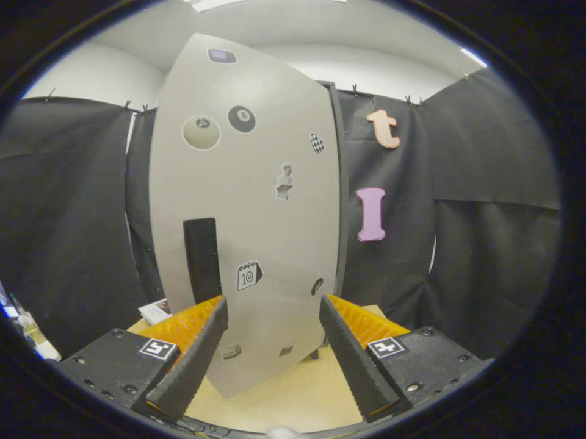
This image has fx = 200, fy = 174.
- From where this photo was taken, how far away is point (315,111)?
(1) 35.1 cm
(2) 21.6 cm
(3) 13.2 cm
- 1
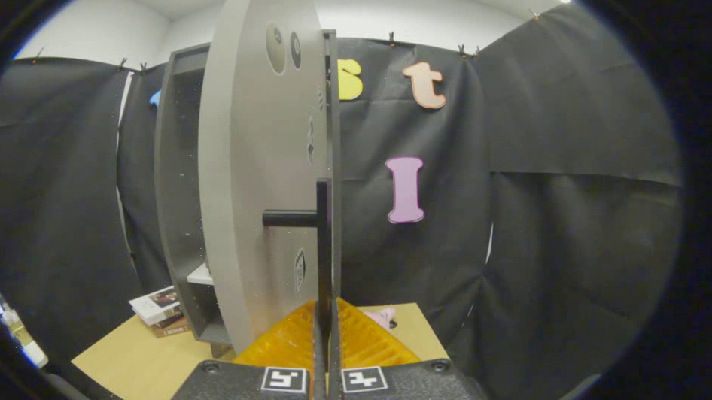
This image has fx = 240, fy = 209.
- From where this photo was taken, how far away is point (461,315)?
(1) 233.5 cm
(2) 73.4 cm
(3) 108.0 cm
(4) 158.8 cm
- 3
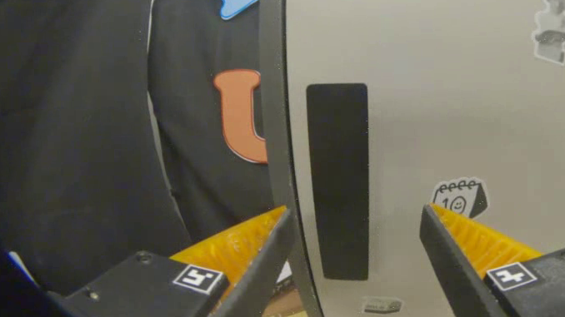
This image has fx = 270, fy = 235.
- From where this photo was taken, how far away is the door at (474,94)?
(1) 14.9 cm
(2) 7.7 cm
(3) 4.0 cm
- 1
